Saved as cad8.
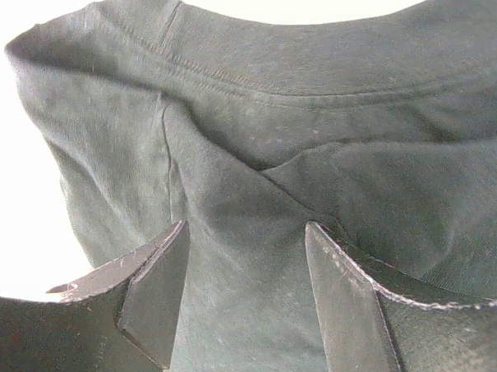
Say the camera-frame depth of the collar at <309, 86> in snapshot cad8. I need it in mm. 126 millimetres
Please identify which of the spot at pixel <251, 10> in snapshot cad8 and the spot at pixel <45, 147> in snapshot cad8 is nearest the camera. the spot at pixel <251, 10> in snapshot cad8
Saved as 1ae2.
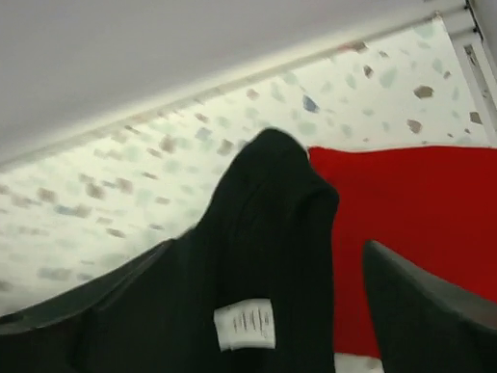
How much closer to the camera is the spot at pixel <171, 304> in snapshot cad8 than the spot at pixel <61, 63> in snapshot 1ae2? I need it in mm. 291 millimetres
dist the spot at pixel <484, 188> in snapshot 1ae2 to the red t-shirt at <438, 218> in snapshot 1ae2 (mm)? 53 millimetres
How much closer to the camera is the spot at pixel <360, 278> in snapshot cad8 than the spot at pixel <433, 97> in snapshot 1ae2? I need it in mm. 339 millimetres
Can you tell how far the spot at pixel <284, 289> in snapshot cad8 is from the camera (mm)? 154 millimetres
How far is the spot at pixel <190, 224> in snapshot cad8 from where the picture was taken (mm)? 163 millimetres
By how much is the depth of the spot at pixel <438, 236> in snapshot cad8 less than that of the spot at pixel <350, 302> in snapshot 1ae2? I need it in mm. 255 millimetres
